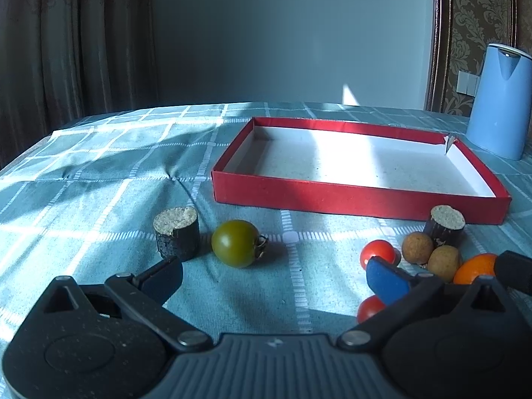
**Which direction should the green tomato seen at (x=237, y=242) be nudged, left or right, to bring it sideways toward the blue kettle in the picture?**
Right.

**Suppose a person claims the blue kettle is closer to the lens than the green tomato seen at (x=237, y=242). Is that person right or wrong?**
Wrong.

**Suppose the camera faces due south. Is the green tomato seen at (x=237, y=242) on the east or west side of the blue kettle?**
East.

